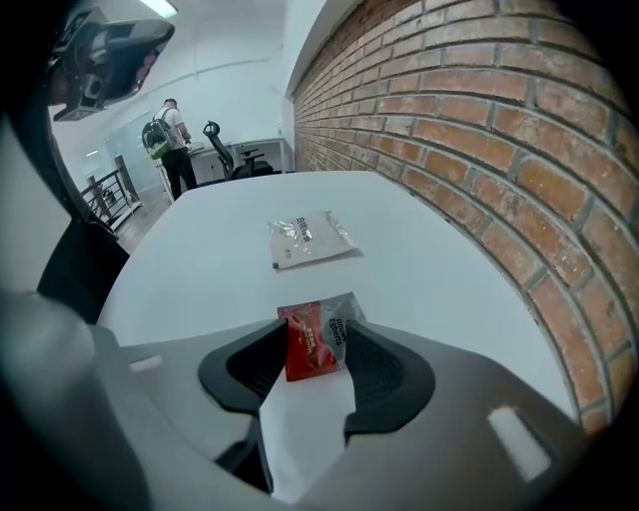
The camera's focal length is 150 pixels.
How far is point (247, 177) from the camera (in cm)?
147.5
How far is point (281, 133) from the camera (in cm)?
197.7
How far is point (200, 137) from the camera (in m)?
1.612
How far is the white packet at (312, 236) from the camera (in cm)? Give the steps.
Real size ≈ 9.7 cm
Endpoints: (270, 246), (344, 230)
Size in the image = √((344 - 270)² + (246 - 230)²) = 76 px
Depth = focal length · real size / size in the image = 150 · 9.7 / 76 = 19.1 cm
